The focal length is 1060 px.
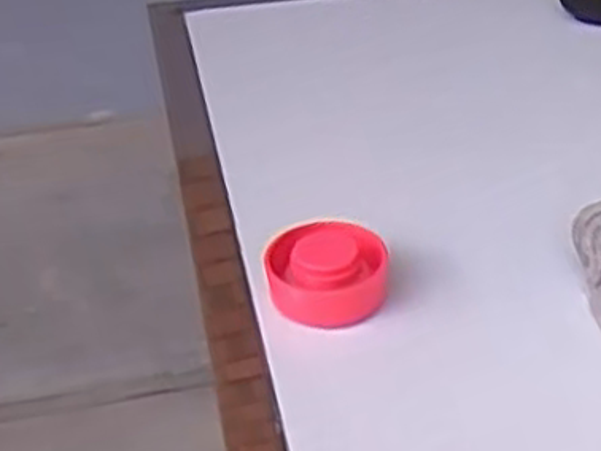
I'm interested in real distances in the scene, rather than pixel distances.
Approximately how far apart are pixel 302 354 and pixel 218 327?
1682 mm

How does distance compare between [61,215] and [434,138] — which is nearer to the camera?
[434,138]

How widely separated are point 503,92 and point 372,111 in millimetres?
141

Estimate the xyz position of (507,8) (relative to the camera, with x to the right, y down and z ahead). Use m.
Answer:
(0.201, -0.210, 1.027)

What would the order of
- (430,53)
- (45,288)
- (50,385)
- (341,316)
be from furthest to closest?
1. (45,288)
2. (50,385)
3. (430,53)
4. (341,316)

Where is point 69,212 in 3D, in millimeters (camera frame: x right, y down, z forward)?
(-366, -21, 1706)

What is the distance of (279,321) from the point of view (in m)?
0.615

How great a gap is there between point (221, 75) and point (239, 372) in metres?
1.316

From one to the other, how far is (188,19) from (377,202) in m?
0.284

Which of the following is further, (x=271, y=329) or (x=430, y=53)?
(x=430, y=53)

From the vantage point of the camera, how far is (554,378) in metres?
0.558

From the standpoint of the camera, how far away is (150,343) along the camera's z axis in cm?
141.8

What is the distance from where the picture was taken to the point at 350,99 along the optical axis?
1111 millimetres

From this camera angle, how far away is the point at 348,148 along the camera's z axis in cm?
116.0

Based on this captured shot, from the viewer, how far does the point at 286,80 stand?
3.601 feet

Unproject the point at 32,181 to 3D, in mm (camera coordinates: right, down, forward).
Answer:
(-441, -72, 1779)

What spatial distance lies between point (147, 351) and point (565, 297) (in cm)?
89.1

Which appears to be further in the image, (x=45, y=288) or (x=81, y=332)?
(x=45, y=288)

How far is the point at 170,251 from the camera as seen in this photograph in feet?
5.390

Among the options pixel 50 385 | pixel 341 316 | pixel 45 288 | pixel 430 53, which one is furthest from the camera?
pixel 45 288

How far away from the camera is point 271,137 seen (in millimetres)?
1131

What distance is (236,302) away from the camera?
2198 mm

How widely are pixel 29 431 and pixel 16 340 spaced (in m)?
0.151
